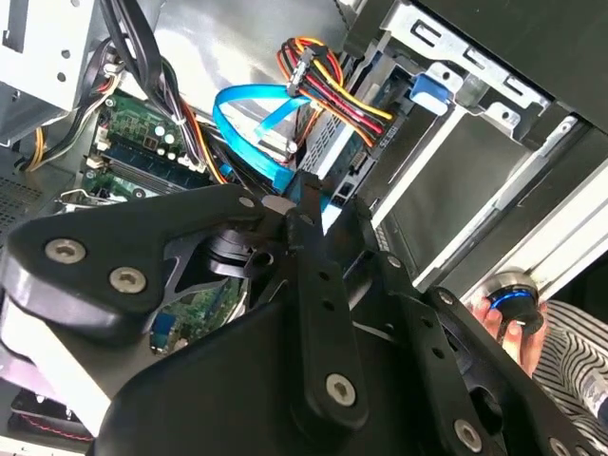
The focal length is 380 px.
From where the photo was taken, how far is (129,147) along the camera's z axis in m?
0.314

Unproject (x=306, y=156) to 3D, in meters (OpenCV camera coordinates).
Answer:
(0.003, -0.045, 0.243)

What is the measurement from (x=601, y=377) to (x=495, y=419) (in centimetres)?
68.2

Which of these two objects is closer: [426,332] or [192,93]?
[426,332]

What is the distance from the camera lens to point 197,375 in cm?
6.2

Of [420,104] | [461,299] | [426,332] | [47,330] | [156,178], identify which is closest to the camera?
[47,330]

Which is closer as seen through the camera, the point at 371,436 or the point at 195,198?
the point at 371,436

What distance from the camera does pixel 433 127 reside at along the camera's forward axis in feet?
0.592

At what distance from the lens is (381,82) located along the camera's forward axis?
6.93 inches

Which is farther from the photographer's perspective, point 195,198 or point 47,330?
point 195,198

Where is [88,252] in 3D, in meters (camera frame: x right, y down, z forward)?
(-0.040, 0.005, 0.070)

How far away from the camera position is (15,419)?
0.299 meters

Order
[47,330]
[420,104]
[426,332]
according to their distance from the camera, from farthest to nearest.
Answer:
[420,104]
[426,332]
[47,330]

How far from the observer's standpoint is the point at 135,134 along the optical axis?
31.6cm

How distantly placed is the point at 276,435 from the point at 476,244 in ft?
0.549

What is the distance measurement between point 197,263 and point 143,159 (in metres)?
0.243

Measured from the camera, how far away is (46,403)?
30.4 cm

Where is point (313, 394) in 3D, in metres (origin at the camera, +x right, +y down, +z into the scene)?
(0.002, 0.027, 0.060)

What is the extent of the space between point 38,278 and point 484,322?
0.456 metres

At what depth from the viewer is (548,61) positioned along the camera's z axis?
143 millimetres

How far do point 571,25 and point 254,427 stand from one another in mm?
168

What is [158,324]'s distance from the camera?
42.5 centimetres

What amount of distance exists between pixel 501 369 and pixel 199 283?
8.1 centimetres
